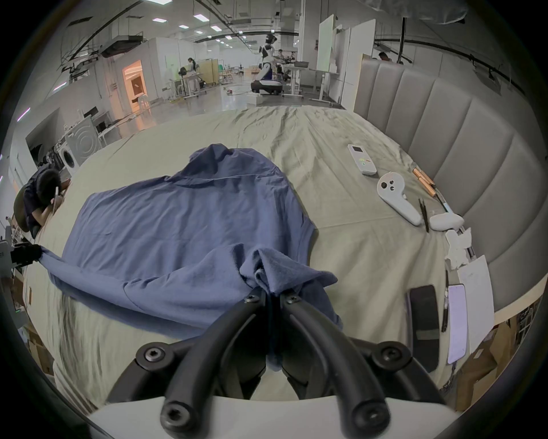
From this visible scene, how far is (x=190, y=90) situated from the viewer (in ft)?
12.223

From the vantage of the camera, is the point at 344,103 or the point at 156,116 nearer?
the point at 344,103

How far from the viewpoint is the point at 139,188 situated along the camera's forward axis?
0.316 meters

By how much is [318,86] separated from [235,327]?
533.1cm

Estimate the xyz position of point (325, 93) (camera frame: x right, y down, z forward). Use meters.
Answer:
(1.275, -3.126, 3.109)

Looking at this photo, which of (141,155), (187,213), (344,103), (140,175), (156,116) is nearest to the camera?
(187,213)

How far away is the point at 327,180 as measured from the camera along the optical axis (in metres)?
0.336

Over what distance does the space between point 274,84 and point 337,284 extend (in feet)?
13.078

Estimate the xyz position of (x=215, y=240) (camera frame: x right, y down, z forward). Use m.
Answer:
(-0.093, 0.033, 0.246)

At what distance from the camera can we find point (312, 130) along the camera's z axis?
502mm

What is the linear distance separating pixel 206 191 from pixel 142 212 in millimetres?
156

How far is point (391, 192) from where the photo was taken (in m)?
0.287

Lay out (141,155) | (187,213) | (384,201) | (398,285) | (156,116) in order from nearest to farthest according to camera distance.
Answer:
(398,285)
(187,213)
(384,201)
(141,155)
(156,116)

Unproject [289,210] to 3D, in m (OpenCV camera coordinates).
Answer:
(0.025, -0.014, 0.267)

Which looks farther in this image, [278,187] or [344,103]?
[344,103]

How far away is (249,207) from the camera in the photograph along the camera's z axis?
0.943 ft

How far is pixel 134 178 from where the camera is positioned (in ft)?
1.167

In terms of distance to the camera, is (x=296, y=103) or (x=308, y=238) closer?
(x=308, y=238)

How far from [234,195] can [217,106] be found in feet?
11.066

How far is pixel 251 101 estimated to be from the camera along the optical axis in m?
2.432

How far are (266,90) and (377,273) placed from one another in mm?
3972

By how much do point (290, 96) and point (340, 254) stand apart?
3.885 m

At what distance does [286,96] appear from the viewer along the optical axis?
2925mm
